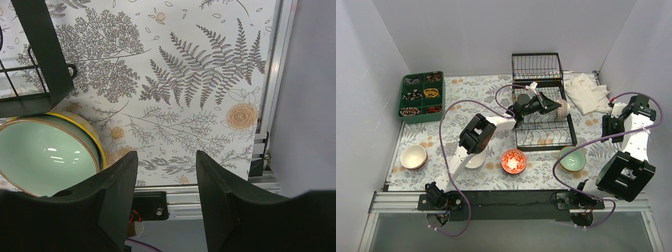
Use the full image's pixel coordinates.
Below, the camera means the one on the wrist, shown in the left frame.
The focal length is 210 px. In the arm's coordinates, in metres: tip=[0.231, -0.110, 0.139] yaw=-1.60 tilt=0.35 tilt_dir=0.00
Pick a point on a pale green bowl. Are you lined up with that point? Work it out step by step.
Pale green bowl: at (42, 154)
Spot straight below the gripper: (168, 92)
Error right in the picture ≈ -0.163 m
Error up in the picture ≈ -0.070 m
Picture right, in the arm's axes = (cos(yaw), sin(yaw)) = (cos(-1.60), sin(-1.60)) = (-0.029, -1.000)
Picture up, in the arm's axes = (-sin(yaw), cos(yaw)) = (1.000, -0.029)
Move = error right × picture right + error up × picture up = -0.163 × (-0.029, -1.000) + (-0.070) × (1.000, -0.029) = (-0.065, 0.165) m
New position = tip + move = (0.231, -0.110) + (-0.065, 0.165) = (0.166, 0.055) m
Distance to move = √((-0.065)² + 0.165²) = 0.177 m
Lined up (within 0.02 m)? 0.177 ≥ 0.02, so no
